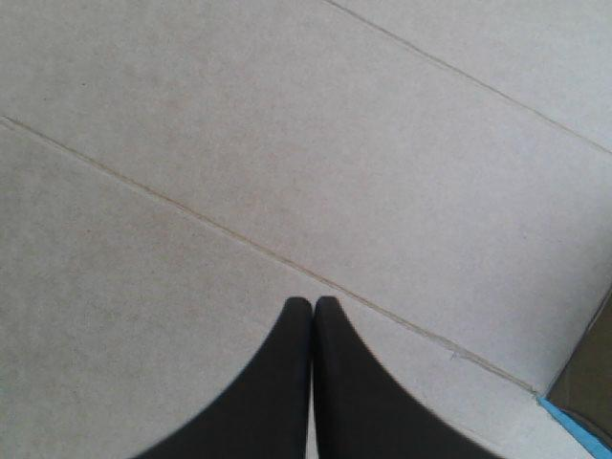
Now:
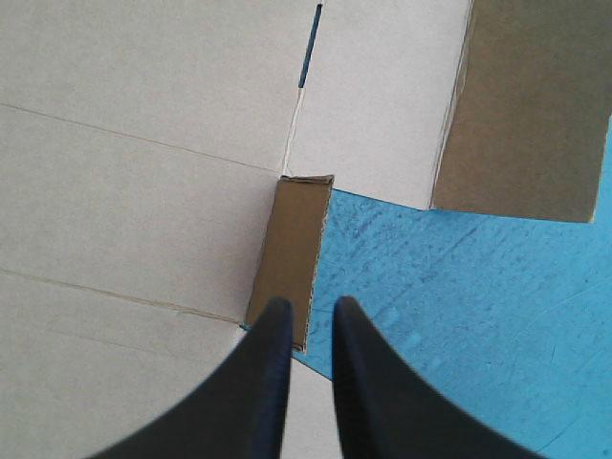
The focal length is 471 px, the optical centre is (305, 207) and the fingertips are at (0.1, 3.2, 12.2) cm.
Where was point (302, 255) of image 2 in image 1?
out of view
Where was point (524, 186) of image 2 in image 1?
out of view
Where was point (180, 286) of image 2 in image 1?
[466, 319]
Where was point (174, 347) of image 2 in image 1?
[435, 399]
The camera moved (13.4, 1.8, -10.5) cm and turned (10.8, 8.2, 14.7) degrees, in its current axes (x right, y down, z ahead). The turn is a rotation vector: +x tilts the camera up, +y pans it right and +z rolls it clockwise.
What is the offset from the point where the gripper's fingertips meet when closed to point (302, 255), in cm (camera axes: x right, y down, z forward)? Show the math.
Same point in image 1: out of view, so can't triangulate
Depth by eye ≈ 24.3 cm
Right of the camera = (x - centre x) · depth / focal length = (302 - 305) · 24.3 / 471 = -0.2 cm
Down from the camera = (y - centre y) · depth / focal length = (255 - 207) · 24.3 / 471 = 2.5 cm
Offset = (right, down, depth) - fingertips = (-0.2, 2.5, 24.3) - (0.1, 3.2, 12.2) = (-0.3, -0.7, 12.1) cm
Between the fingers? no
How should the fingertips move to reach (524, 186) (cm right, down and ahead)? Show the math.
Same point in image 1: out of view, so can't triangulate
Depth by eye ≈ 29.1 cm
Right of the camera ≈ 13.4 cm
Down from the camera ≈ -1.2 cm
Offset = (right, down, depth) - fingertips = (13.4, -1.2, 29.1) - (0.1, 3.2, 12.2) = (13.3, -4.4, 16.9) cm
Between the fingers? no
